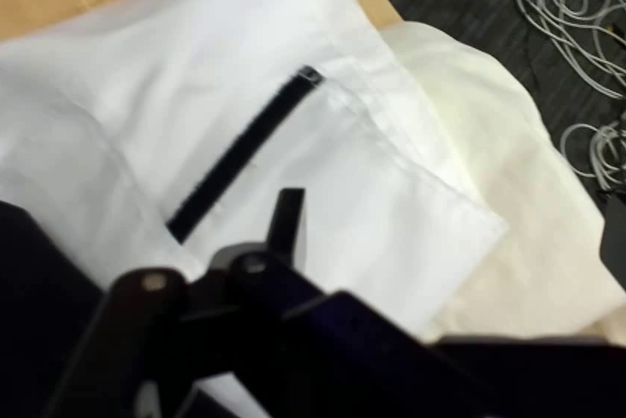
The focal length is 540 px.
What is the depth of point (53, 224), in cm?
24.2
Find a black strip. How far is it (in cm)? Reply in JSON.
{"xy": [204, 196], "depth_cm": 22.3}
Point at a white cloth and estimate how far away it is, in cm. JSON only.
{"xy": [85, 120], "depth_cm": 25.4}
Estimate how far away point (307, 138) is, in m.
0.23
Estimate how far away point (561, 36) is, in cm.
153.5
